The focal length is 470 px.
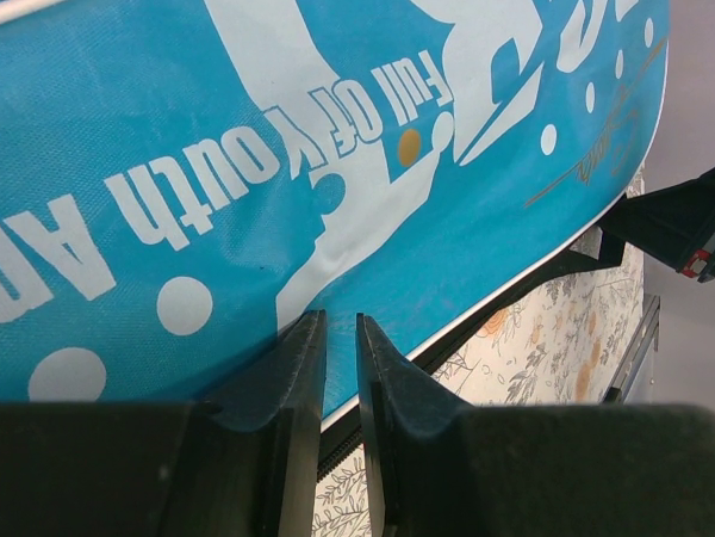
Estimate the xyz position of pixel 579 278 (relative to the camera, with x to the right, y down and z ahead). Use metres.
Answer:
(0.187, 0.008, 0.397)

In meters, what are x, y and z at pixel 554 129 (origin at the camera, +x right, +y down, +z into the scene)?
(0.105, -0.074, 0.250)

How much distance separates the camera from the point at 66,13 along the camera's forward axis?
9.2cm

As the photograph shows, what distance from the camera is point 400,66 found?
0.15 meters

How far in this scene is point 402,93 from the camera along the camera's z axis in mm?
156

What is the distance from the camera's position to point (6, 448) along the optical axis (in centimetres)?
3.1

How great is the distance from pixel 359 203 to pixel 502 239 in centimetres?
10.9

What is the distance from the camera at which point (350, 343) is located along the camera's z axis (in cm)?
16.8

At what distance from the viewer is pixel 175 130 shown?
0.355ft

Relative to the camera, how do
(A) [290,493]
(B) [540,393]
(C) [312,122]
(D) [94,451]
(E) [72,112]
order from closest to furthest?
(D) [94,451] < (A) [290,493] < (E) [72,112] < (C) [312,122] < (B) [540,393]

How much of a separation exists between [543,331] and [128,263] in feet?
1.01

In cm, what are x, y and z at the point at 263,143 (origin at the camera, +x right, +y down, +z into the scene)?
(-2.5, -3.3, 12.4)

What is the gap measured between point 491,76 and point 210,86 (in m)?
0.12

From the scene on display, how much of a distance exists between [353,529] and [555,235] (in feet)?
0.64

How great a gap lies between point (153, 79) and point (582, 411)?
0.11 metres

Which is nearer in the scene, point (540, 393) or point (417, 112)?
point (417, 112)

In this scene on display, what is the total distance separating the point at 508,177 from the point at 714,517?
21.0 centimetres

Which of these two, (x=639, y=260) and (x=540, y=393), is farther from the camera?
(x=639, y=260)

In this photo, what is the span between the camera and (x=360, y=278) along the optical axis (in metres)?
0.17

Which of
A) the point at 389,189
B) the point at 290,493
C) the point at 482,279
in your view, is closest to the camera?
the point at 290,493

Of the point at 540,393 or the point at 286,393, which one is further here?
the point at 540,393

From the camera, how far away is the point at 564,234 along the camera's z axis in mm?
289

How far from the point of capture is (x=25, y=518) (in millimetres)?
28
